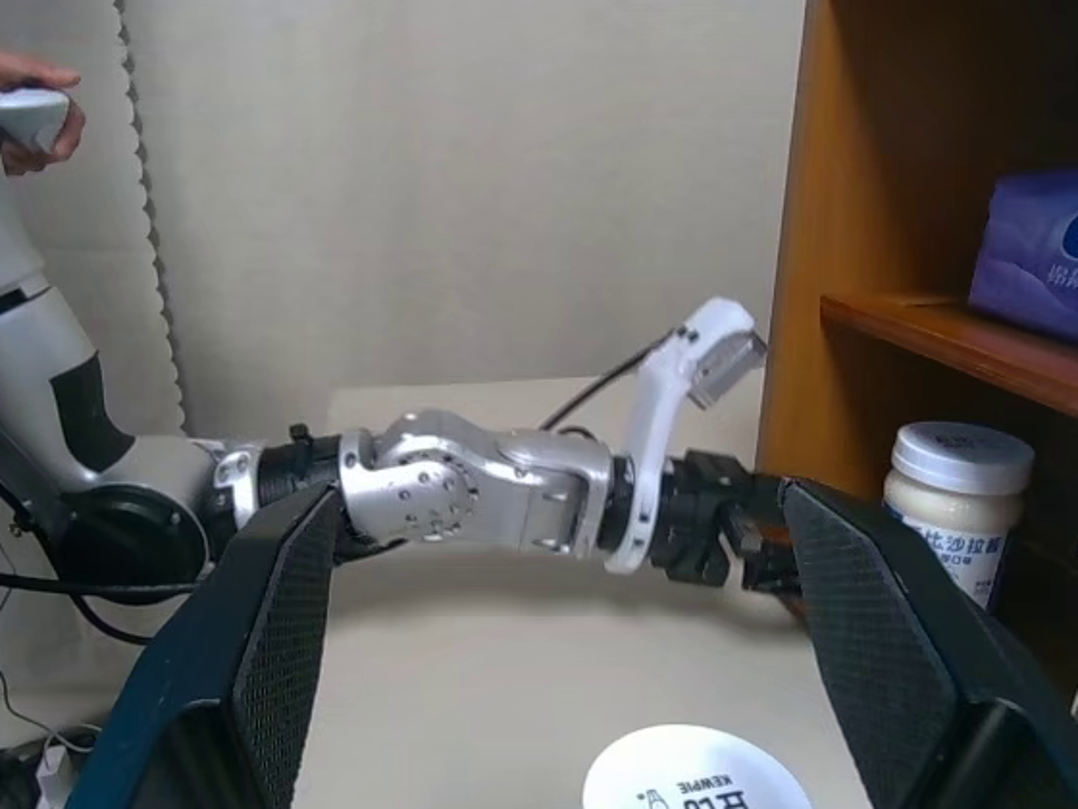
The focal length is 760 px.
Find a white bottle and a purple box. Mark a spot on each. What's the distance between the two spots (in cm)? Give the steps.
White bottle: pixel (959, 476), depth ≈ 28.6 cm
Purple box: pixel (1053, 260), depth ≈ 27.7 cm
Difference across the image ≈ 8.5 cm
Depth difference = 28.6 - 27.7 = 0.9 cm
Total distance = sqrt(difference across the image^2 + depth difference^2) = sqrt(8.5^2 + 0.9^2) = 8.5 cm
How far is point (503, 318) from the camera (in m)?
0.95
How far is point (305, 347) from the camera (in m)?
0.96
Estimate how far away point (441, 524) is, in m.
0.34
